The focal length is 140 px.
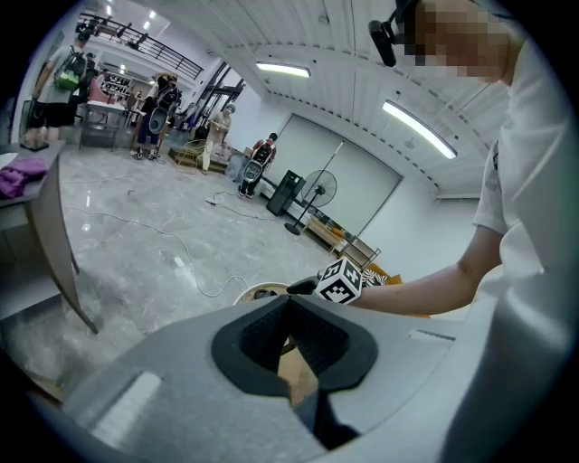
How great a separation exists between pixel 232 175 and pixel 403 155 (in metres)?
4.773

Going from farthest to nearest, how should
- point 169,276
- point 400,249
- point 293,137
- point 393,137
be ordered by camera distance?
point 293,137 > point 400,249 > point 393,137 > point 169,276

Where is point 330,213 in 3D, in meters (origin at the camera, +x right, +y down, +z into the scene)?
(1.205, -0.376, 3.821)

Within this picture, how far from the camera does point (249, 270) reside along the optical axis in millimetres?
1357

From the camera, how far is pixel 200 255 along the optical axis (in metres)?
1.136

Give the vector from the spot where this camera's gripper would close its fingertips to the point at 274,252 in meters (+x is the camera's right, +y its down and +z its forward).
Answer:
(-0.210, 0.317, 1.819)

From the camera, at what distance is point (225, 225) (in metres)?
1.779

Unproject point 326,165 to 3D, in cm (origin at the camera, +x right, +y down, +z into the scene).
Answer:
(106.7, -176.9, 363.4)

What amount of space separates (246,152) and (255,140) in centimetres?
51.5

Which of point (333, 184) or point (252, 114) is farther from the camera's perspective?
point (252, 114)

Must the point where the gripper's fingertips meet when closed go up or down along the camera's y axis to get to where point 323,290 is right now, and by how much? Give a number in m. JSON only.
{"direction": "down", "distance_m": 0.076}

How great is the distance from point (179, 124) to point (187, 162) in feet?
19.197

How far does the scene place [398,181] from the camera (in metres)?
3.000

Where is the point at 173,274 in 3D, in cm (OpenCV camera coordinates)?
(-87.3, 36.1, 82.4)

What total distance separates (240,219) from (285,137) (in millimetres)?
3314

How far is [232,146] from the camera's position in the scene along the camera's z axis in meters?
4.456

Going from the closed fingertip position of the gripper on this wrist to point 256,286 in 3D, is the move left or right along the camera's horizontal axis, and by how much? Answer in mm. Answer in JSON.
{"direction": "left", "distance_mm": 162}

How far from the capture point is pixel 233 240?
1.633 m

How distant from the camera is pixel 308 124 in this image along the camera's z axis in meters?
3.598

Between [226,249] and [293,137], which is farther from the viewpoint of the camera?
[293,137]

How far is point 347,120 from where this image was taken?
116.06 inches

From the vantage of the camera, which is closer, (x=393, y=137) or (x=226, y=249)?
(x=226, y=249)

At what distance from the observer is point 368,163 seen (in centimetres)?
321.3

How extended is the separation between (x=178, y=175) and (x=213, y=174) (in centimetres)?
134.8

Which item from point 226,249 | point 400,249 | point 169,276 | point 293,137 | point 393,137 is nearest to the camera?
point 169,276

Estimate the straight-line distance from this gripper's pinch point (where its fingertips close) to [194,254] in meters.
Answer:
1.336

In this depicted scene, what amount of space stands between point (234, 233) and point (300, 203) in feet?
8.436
